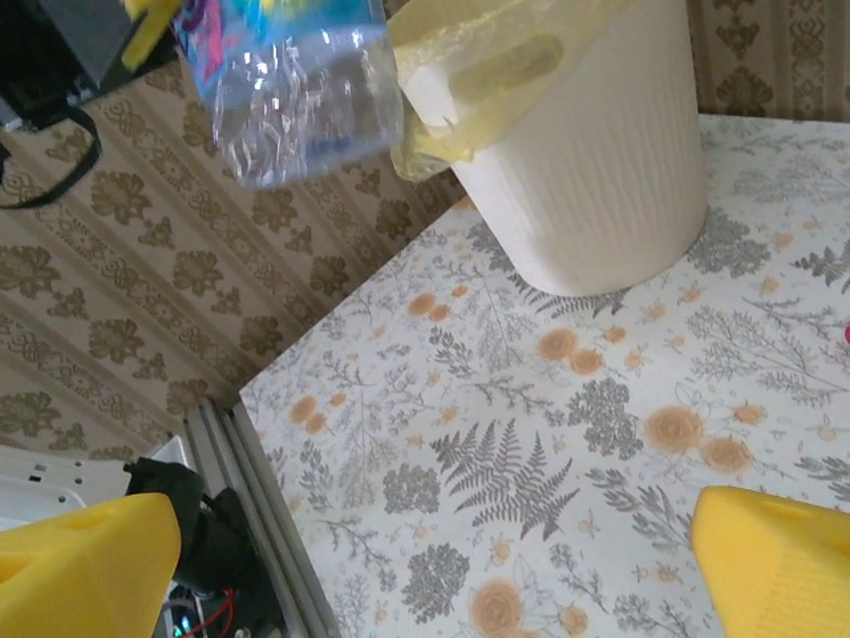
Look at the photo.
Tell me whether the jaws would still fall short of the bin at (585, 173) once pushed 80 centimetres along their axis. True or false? False.
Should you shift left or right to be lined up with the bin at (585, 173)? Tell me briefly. I'm going with right.
